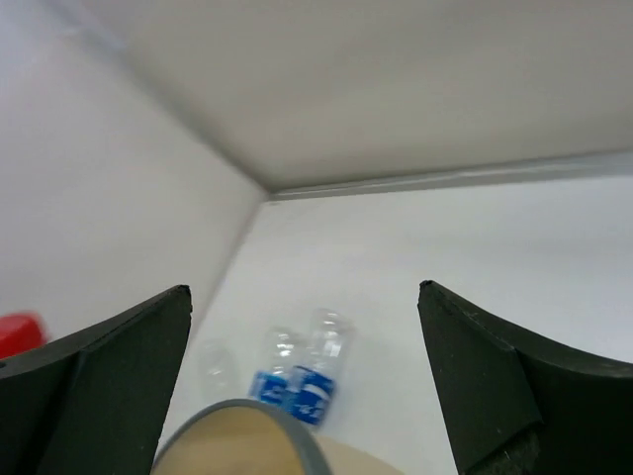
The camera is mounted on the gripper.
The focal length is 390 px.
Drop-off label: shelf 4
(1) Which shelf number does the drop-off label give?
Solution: Shelf 4
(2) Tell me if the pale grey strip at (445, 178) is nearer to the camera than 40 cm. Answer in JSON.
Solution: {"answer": false}
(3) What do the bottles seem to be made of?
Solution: Clear plastic
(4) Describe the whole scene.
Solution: Two dark gripper fingers reach in from the lower corners over a plain white surface. Clear bottles, some with blue labels, lie beyond a round tan object with a grey rim, and part of something red shows at the left edge. Pale, plain panels fill the background.
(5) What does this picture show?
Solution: A gripper's view of a white surface with clear bottles lying on it and a round tan object close to the camera.
